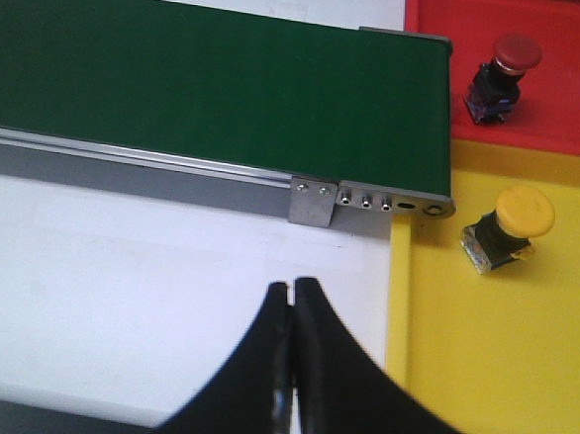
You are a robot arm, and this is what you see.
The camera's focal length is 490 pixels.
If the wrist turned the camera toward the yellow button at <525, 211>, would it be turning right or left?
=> Right
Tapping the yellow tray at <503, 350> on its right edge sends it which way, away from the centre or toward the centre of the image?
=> Toward the centre
